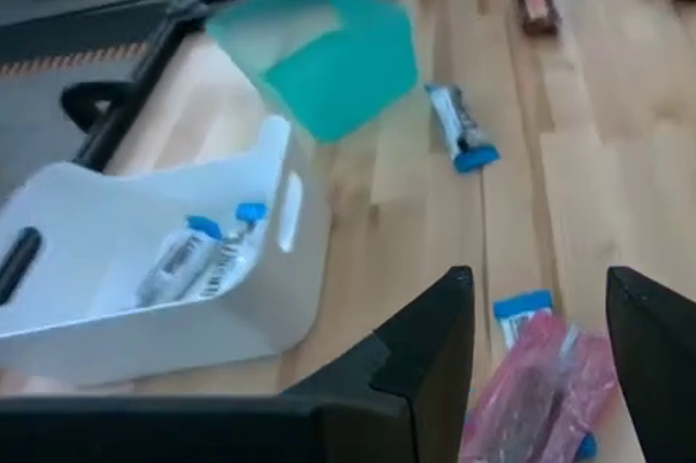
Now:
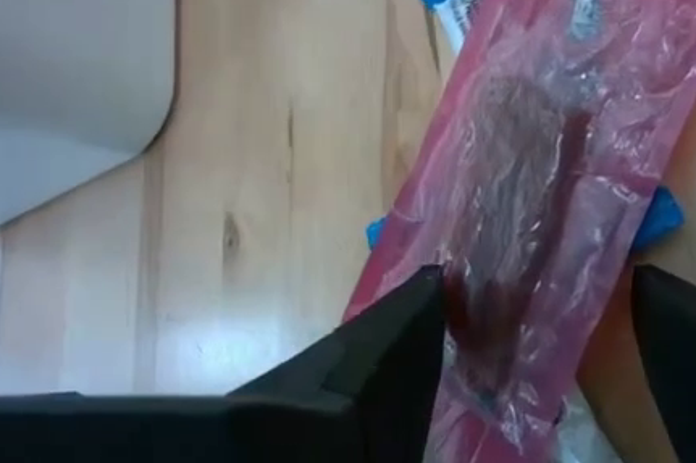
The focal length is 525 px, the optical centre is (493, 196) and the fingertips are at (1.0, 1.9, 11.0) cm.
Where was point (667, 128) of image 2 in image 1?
[594, 406]
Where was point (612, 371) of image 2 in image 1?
out of view
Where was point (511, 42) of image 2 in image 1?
[533, 353]
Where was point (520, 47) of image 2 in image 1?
[537, 356]
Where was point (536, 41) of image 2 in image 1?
[545, 355]
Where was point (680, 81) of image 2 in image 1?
[601, 388]
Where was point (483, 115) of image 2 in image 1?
[516, 382]
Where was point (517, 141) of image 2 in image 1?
[531, 398]
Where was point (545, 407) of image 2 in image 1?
out of view
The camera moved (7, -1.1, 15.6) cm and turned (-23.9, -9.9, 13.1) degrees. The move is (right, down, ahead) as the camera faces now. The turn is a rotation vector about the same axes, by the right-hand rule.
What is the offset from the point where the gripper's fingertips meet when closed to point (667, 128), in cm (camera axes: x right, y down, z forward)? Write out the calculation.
Match in image 1: (594, 406)
Lens distortion: small, but the point shifts too little to triangulate reliably
Depth ~ 10.0 cm
Right of the camera = (x - centre x) * depth / focal length = (667 - 493) * 10.0 / 525 = 3.3 cm
Down from the camera = (y - centre y) * depth / focal length = (128 - 196) * 10.0 / 525 = -1.3 cm
Offset = (right, down, depth) - fingertips = (3.3, -1.3, 10.0) - (1.0, 1.9, 11.0) = (2.3, -3.2, -1.0) cm
Between the fingers? no
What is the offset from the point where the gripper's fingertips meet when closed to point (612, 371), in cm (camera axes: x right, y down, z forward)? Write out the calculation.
Match in image 1: out of view, so can't triangulate
Depth ~ 10.9 cm
Right of the camera = (x - centre x) * depth / focal length = (612 - 493) * 10.9 / 525 = 2.5 cm
Down from the camera = (y - centre y) * depth / focal length = (371 - 196) * 10.9 / 525 = 3.6 cm
Offset = (right, down, depth) - fingertips = (2.5, 3.6, 10.9) - (1.0, 1.9, 11.0) = (1.5, 1.7, -0.1) cm
Between the fingers? maybe
